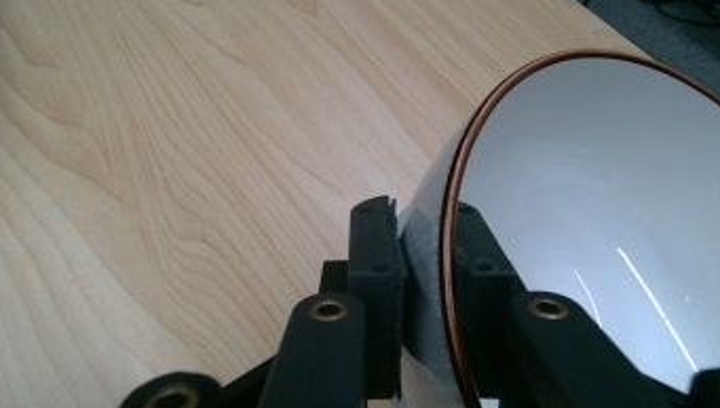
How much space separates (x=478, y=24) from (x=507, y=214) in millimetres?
216

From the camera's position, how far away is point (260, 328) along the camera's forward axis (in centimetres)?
20.5

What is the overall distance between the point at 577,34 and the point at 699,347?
0.259 m

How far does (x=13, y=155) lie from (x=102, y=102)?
5.1cm

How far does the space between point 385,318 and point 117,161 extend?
0.217 m

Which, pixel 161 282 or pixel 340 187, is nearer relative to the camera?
pixel 161 282

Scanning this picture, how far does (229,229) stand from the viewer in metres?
0.229

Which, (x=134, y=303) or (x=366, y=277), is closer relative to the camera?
(x=366, y=277)

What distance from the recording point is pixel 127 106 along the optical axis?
0.865 ft

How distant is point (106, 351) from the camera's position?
195mm

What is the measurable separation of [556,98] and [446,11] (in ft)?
0.757

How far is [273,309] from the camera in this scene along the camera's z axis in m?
0.209

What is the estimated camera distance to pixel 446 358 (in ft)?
0.234

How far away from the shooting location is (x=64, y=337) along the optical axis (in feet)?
0.648

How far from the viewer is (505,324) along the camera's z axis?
69 millimetres

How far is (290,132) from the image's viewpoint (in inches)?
10.33

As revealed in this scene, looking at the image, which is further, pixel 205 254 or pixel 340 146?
pixel 340 146

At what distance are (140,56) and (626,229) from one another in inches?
11.01

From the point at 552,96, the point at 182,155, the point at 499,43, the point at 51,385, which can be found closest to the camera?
the point at 552,96

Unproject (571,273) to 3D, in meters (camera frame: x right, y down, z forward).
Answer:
(0.076, 0.025, 0.163)

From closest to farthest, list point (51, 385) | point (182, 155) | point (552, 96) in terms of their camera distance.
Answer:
point (552, 96)
point (51, 385)
point (182, 155)

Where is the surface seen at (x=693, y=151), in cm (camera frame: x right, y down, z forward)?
(10.2, -1.6, 13.5)

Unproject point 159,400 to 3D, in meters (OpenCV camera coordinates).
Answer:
(-0.024, 0.024, 0.057)
